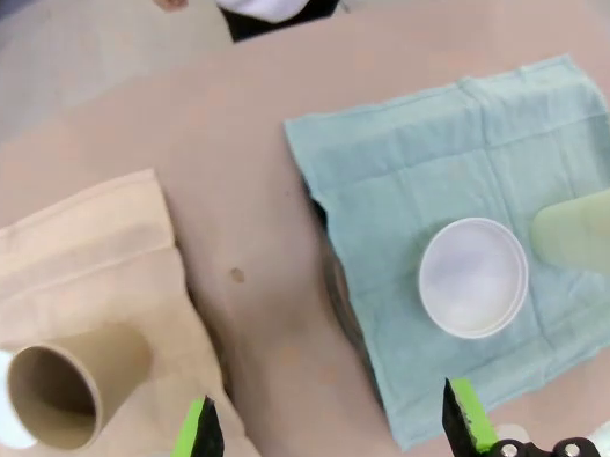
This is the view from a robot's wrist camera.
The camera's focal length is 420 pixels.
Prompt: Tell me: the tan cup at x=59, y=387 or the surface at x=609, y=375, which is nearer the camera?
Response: The tan cup at x=59, y=387.

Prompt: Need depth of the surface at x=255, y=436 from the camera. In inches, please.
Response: 16.1 inches.

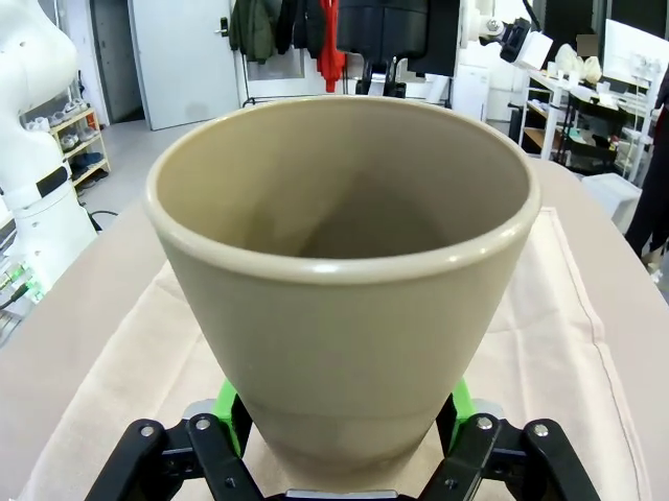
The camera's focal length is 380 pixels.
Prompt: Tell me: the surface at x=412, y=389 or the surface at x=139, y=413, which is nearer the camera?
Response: The surface at x=412, y=389.

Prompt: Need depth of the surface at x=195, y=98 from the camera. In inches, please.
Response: 143.3 inches.

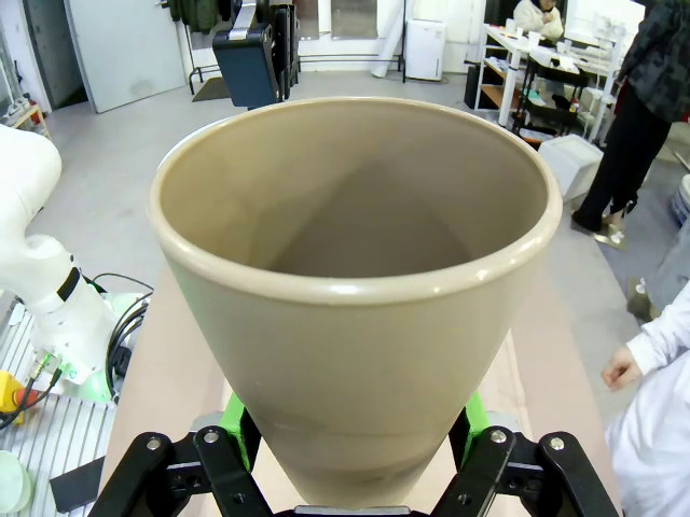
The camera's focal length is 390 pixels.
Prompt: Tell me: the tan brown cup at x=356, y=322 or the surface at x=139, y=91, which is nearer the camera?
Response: The tan brown cup at x=356, y=322.

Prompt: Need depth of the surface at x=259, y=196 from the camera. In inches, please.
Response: 4.4 inches.

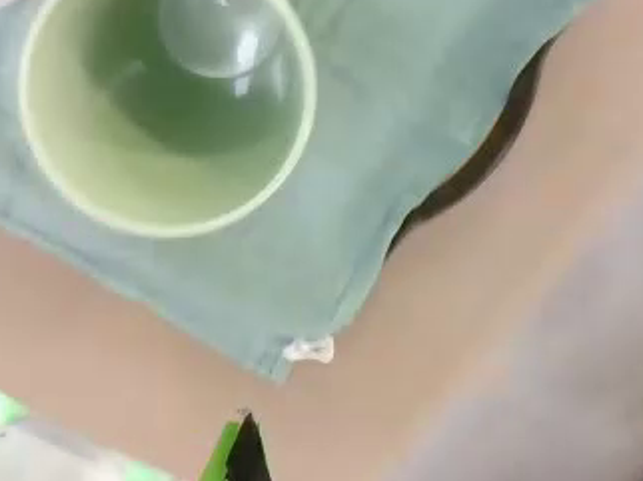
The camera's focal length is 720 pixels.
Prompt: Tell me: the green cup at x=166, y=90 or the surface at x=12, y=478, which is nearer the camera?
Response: The green cup at x=166, y=90.

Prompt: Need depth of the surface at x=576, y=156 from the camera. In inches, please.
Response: 15.4 inches.

